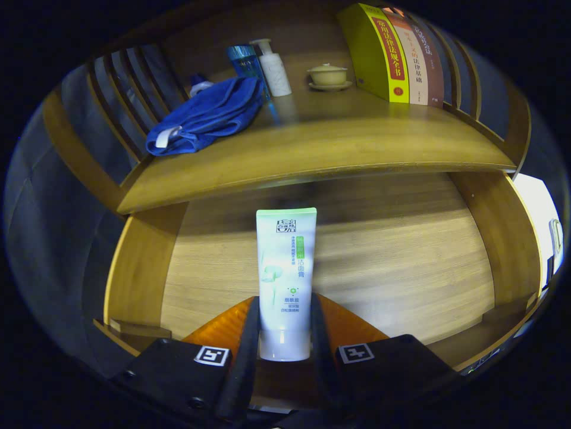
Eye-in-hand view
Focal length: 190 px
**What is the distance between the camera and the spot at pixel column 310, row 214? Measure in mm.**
Around 126 mm.

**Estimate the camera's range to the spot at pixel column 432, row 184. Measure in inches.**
Its depth is about 10.8 in.

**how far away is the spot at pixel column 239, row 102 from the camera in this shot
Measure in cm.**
About 22.4 cm from the camera.

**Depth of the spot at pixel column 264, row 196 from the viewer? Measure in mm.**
Estimated at 338 mm.

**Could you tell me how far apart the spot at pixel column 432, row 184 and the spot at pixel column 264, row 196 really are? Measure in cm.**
approx 30.7 cm

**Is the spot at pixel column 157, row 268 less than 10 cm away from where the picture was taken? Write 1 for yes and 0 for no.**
0

